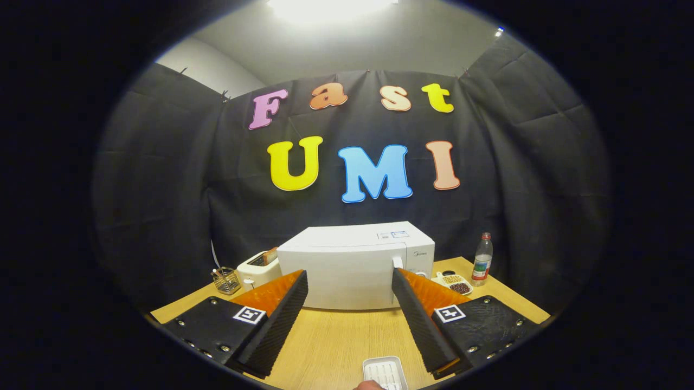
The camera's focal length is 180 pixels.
**Question:** Distance from camera to the snack dish located at column 454, row 283: does it exceed 0.2 m?
**Answer:** Yes.

**Question:** Does the microwave located at column 352, row 265 lie farther from the camera than pixel column 364, row 238?
**Answer:** No.

**Question:** I'm trying to figure out if pixel column 210, row 255 or the toaster located at column 259, row 268 is closer to the camera. Which?
**Answer:** The toaster located at column 259, row 268.

**Question:** What distance separates the bottle located at column 482, row 260 from the camera in m? Round it.
**Answer:** 0.41 m.

